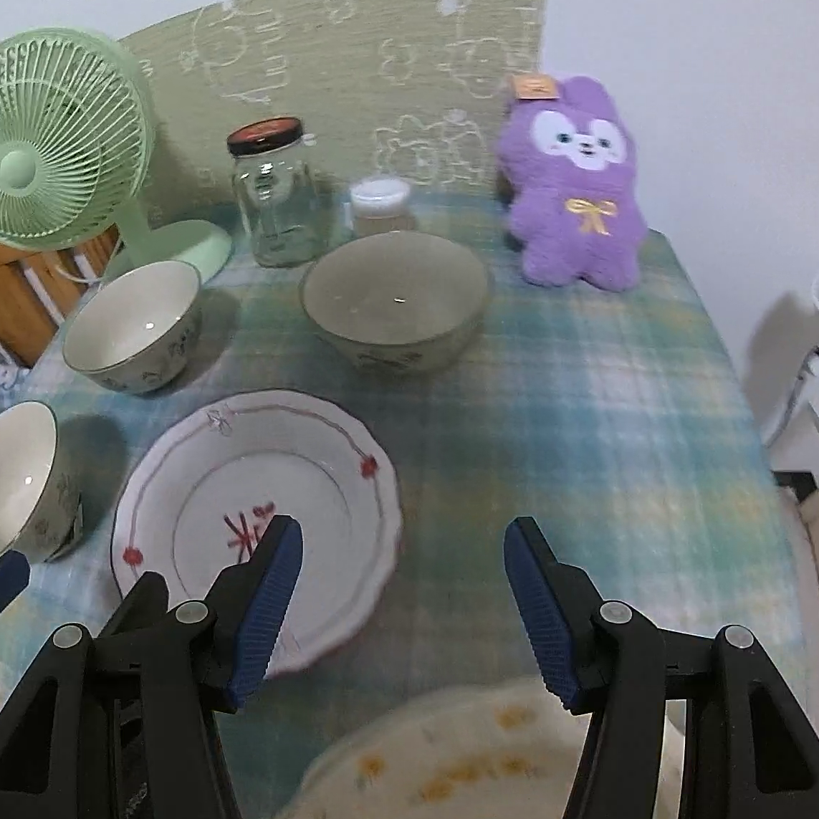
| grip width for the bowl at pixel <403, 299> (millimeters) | 118 |
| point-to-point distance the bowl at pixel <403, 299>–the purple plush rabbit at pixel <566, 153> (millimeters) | 198 |
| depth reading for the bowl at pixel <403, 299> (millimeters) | 323 |
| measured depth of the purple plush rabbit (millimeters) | 315 |
